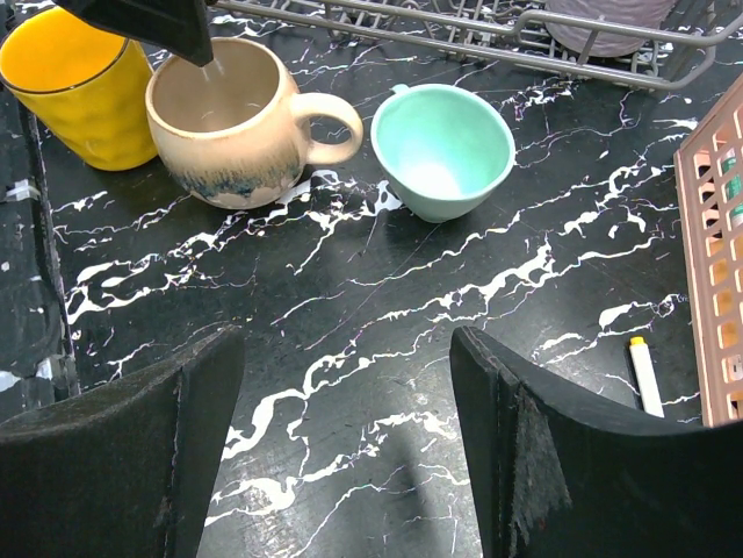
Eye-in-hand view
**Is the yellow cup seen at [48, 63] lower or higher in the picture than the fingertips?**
Higher.

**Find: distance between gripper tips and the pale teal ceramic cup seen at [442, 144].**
Approx. 22.2 centimeters.

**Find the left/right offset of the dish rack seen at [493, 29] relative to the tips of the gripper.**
Right by 9.3 centimeters.

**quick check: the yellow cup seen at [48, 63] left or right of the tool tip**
Left.

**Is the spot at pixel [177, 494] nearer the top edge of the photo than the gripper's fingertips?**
No.

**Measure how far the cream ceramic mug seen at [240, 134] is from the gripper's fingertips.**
Approx. 16.6 centimeters.

